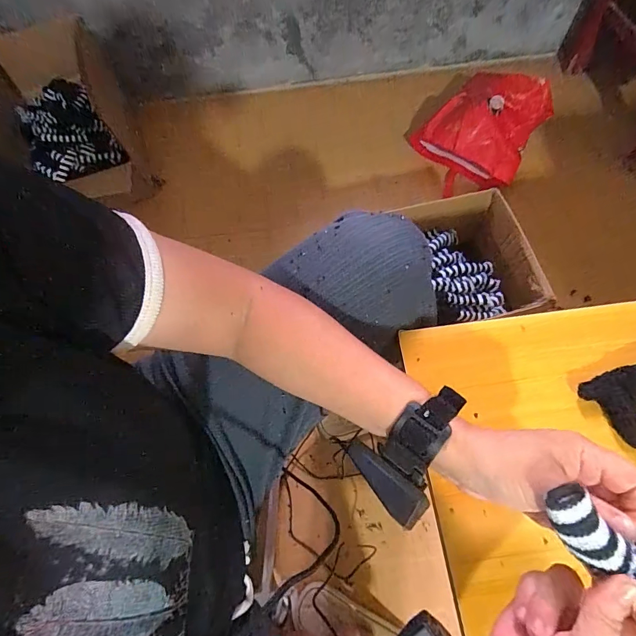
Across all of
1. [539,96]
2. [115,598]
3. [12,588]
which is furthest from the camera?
[539,96]

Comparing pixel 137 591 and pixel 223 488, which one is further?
pixel 223 488

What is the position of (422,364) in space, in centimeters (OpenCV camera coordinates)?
(10.5, 4.7, 38.2)

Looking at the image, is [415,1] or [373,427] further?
[415,1]

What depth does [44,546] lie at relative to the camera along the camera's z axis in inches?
6.85

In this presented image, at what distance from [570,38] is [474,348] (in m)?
1.234

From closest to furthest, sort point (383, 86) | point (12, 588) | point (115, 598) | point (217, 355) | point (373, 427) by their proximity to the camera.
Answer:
point (12, 588) < point (115, 598) < point (373, 427) < point (217, 355) < point (383, 86)

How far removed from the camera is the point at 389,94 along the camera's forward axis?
4.237 feet

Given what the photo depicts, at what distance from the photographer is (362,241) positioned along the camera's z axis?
0.369 metres

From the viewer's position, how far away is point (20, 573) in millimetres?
167

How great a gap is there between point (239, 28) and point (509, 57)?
797 mm

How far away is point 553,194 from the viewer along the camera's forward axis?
105.7 centimetres

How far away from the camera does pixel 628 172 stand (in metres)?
0.958

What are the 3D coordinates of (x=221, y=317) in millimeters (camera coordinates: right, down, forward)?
(-78, -1, 306)

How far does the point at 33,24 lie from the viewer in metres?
0.946

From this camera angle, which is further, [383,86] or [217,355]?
[383,86]

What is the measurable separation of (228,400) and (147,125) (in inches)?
40.64

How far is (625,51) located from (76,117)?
61.53 inches

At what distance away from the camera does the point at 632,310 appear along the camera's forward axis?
0.391 metres

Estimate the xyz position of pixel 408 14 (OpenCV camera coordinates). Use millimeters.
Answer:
(248, -833, 1045)

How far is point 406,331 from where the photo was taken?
15.74 inches

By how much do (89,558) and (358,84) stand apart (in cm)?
142.5

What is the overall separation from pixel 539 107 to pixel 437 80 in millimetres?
398
